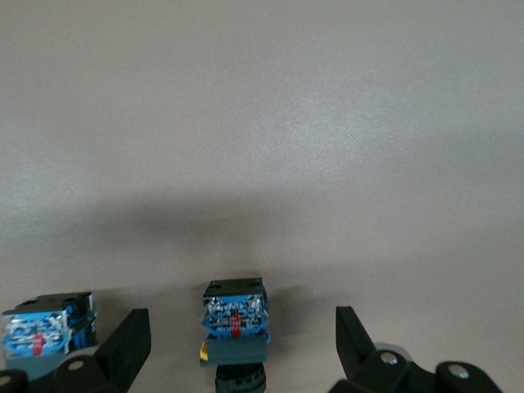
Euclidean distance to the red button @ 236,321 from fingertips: 1 centimetre.
